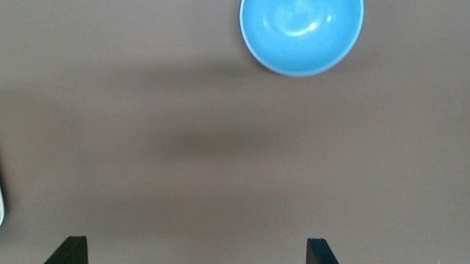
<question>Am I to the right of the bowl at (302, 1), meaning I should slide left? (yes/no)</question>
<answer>no</answer>
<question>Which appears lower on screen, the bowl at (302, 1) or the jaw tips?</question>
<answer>the jaw tips</answer>
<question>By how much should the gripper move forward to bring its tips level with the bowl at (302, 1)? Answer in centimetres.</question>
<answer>28.7 centimetres</answer>
